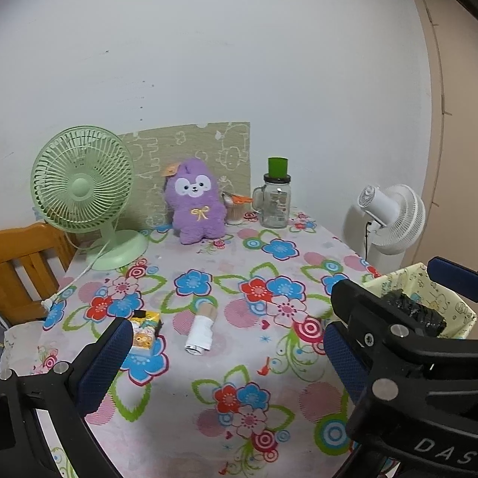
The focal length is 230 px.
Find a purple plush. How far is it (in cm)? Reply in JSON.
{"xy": [191, 194], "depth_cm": 54.5}
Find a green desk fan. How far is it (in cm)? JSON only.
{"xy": [82, 174], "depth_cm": 33.3}
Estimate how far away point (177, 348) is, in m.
0.314
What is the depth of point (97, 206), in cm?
38.0
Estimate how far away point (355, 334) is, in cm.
7.8
